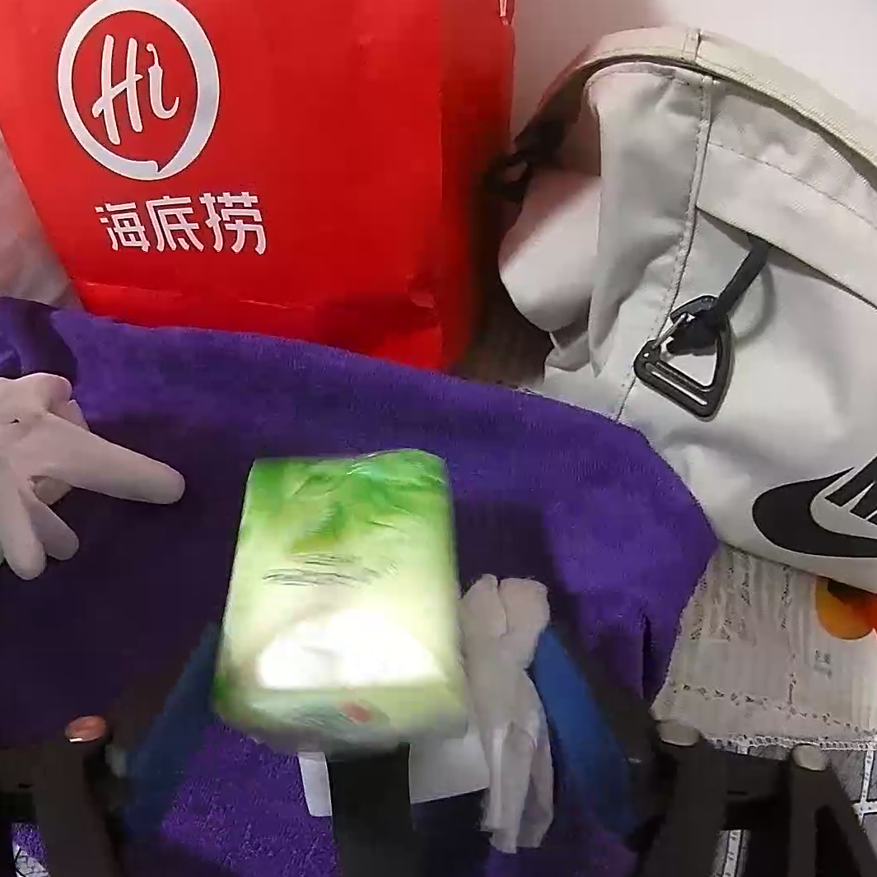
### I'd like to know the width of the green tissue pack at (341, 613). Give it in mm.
51

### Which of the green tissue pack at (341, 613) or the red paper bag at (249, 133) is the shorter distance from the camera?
green tissue pack

